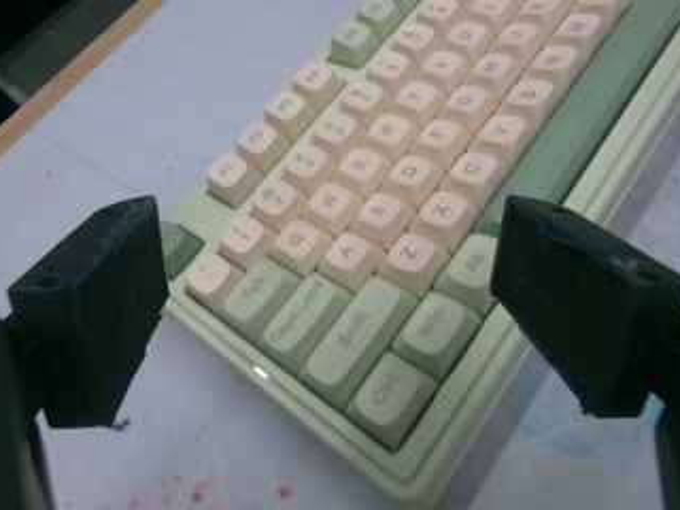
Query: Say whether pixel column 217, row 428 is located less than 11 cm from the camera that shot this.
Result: No.
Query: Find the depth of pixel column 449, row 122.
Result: Approx. 17.2 cm.
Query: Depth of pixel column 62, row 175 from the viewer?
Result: Approx. 29.1 cm.
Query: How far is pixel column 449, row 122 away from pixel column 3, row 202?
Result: Approx. 29.4 cm.
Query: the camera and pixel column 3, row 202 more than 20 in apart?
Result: No.
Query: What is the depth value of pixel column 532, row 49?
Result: Approx. 18.4 cm.
